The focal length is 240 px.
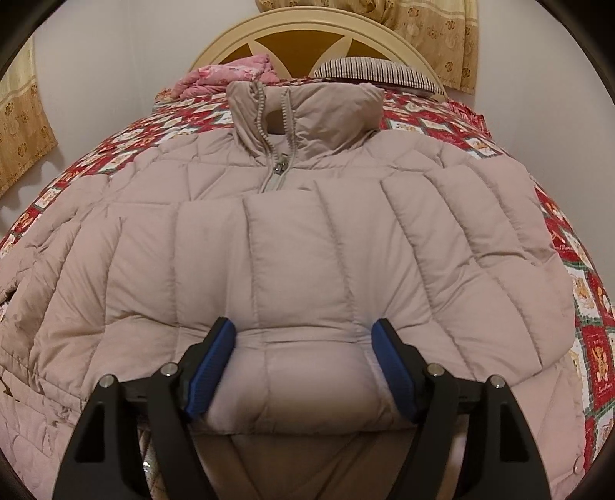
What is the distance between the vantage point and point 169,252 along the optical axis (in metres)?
0.12

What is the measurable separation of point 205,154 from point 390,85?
110.1cm

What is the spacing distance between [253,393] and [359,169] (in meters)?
0.20

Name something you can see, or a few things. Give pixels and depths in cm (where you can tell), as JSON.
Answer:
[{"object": "cream arched headboard", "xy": [303, 27]}, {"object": "crumpled pink blanket", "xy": [230, 75], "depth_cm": 85.7}, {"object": "striped pillow", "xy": [377, 69], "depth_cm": 81.4}]

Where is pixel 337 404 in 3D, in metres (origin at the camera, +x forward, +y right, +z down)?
(0.080, 0.015, 0.057)

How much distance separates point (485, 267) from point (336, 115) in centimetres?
19.7

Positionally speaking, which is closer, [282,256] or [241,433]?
[241,433]

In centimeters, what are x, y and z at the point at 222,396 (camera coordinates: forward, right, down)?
(7.8, -3.0, 5.3)

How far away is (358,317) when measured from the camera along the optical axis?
0.366 ft

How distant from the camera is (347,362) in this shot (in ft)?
0.31

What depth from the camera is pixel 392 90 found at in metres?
0.86

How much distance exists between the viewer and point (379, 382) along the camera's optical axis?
0.09 meters

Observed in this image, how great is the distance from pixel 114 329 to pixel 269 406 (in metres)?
0.10

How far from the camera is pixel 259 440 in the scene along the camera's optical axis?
0.08 m

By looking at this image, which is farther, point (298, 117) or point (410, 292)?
point (298, 117)

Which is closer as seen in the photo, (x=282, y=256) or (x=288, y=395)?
(x=288, y=395)

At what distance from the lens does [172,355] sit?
0.10 metres

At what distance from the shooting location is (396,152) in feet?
0.71
